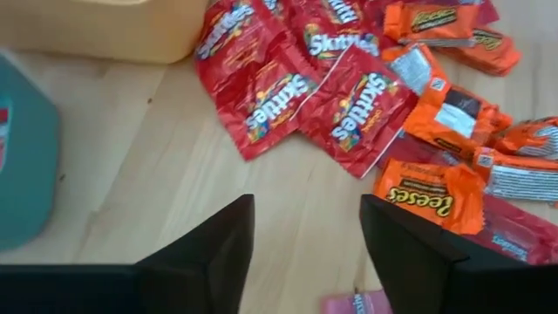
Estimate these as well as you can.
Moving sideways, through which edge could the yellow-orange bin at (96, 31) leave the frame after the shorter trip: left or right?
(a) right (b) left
(b) left
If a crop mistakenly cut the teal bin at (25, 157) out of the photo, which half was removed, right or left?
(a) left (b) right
(a) left
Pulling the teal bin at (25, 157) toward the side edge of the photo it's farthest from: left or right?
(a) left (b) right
(b) right
